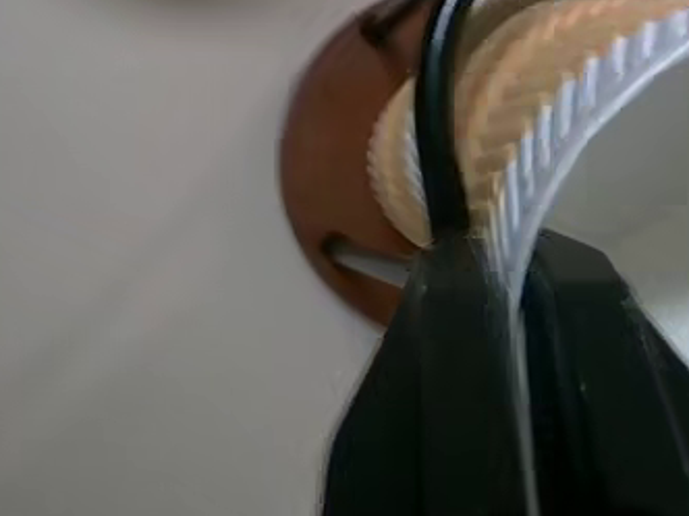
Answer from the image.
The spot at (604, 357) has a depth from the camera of 6.6 centimeters.
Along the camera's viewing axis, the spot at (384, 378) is 6.9 centimeters out.
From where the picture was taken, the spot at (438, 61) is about 10.0 centimeters away.
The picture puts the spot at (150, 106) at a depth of 23.5 centimeters.
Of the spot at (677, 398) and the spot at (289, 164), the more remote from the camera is the spot at (289, 164).
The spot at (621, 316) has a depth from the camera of 6.9 centimeters.
